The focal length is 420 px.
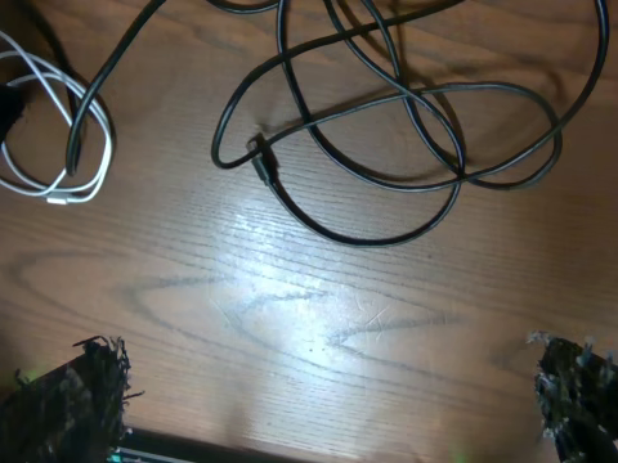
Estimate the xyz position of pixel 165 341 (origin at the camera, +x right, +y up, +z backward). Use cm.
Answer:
(-13.5, -10.3, -39.6)

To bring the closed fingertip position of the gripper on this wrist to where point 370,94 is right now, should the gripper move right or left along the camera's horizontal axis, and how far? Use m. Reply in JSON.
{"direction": "right", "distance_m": 0.041}

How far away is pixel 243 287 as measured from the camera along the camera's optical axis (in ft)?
1.192

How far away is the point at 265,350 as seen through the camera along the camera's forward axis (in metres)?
0.384

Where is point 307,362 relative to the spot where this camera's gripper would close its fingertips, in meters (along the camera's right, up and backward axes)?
(-0.004, -0.085, -0.288)

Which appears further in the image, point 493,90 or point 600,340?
point 600,340

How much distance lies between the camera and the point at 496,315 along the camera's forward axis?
341mm

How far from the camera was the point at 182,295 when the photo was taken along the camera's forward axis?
0.374m

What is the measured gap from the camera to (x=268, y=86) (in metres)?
0.301

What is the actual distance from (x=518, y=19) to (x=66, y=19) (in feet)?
1.029

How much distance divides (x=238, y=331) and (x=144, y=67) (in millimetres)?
230

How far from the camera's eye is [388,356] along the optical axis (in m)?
0.370

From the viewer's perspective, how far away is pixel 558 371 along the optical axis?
8.5cm

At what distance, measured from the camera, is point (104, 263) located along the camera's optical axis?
1.224ft

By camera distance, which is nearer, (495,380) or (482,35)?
(482,35)

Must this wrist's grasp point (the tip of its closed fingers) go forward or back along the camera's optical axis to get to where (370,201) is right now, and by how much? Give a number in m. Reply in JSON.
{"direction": "forward", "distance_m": 0.226}

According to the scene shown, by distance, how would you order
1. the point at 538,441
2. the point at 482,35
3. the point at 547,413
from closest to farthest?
1. the point at 547,413
2. the point at 482,35
3. the point at 538,441

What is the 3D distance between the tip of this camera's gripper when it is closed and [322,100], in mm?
241

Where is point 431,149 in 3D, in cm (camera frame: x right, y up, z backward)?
(8.9, 5.9, -29.9)

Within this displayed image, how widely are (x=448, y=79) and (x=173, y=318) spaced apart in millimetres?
304

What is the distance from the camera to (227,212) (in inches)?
13.40

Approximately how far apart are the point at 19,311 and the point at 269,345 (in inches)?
9.63

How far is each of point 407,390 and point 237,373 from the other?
15.9 centimetres

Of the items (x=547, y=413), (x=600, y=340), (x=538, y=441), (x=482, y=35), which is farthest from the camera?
(x=538, y=441)

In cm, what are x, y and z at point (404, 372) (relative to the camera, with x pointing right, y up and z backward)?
(8.6, -12.7, -37.3)

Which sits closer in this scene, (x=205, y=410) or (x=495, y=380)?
(x=495, y=380)

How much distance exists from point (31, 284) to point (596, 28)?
496 mm
